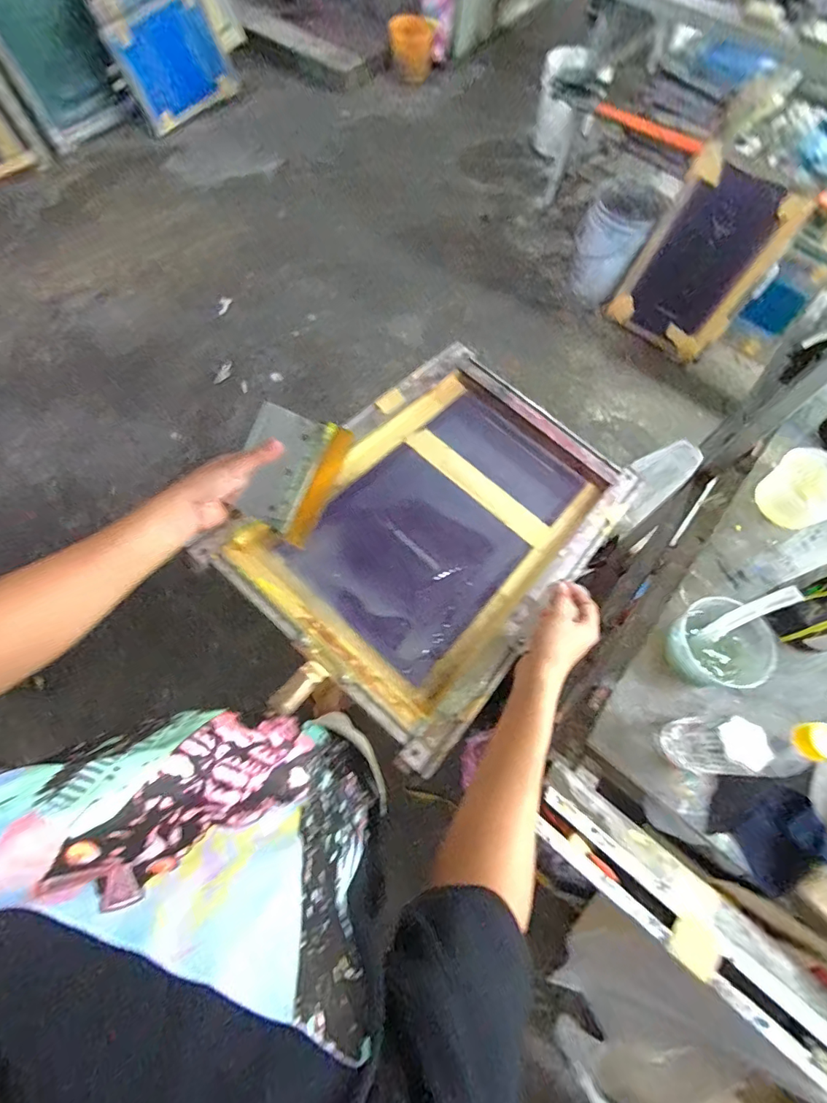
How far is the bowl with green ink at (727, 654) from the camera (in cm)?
62.5
